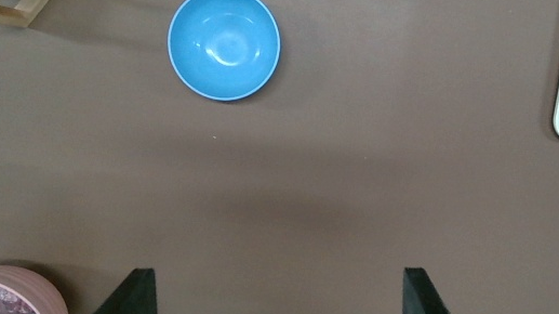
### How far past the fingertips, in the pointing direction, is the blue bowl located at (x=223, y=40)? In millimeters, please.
Around 388 millimeters forward.

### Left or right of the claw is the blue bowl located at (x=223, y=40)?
left

